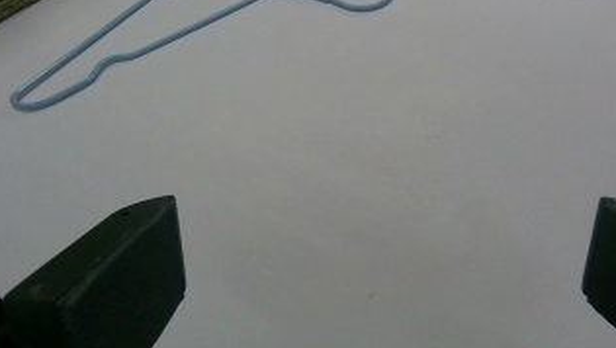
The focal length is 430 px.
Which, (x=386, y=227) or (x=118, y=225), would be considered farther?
(x=386, y=227)

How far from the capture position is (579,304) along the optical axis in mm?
179

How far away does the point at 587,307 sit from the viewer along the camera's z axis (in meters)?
0.177

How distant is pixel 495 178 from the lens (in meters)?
0.226

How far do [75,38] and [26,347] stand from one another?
1.211ft

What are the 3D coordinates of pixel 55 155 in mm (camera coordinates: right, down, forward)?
(-161, -12, 286)

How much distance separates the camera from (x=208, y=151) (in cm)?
26.9

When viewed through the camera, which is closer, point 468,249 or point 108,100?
point 468,249

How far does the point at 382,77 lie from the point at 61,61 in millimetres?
249

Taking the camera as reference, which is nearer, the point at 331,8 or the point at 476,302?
the point at 476,302

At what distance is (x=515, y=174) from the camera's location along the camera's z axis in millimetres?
225

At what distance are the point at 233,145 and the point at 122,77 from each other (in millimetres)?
120

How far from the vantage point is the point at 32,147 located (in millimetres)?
293

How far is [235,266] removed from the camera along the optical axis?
0.715 ft

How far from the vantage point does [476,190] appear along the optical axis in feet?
0.732

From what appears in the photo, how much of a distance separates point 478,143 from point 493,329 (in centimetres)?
10.9

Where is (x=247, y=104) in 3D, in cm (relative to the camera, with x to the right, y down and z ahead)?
(-4.0, -4.6, 29.0)

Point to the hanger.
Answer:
(221, 14)
